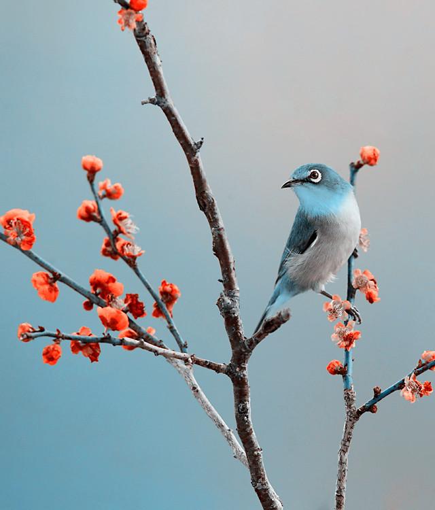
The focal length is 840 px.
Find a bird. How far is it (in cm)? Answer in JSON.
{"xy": [317, 236], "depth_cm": 52.8}
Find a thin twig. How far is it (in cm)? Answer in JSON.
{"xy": [135, 345], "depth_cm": 39.2}
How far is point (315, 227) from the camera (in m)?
0.53
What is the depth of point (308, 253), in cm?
53.2
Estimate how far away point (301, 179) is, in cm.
50.5
